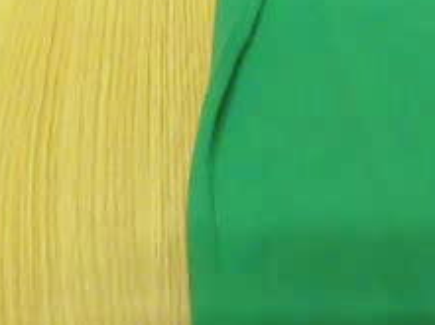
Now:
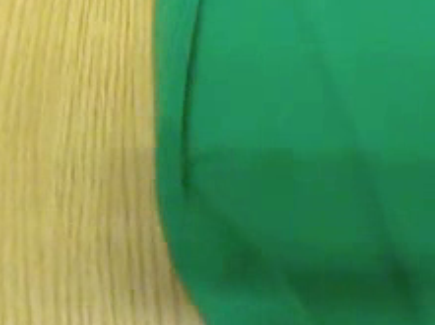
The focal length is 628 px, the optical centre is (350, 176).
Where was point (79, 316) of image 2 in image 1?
out of view
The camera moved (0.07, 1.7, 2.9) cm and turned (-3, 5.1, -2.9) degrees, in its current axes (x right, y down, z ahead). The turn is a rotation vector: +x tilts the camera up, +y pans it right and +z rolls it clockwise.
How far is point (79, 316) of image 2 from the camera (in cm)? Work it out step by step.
Same point in image 1: out of view, so can't triangulate
Depth by eye ≈ 14.8 cm
